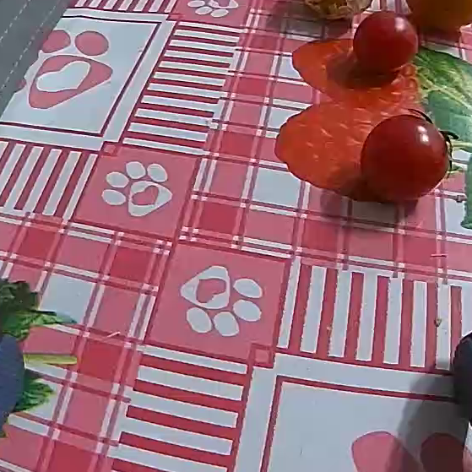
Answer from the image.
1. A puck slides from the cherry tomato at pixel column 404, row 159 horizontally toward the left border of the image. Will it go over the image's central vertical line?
yes
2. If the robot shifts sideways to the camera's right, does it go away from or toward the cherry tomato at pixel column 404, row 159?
toward
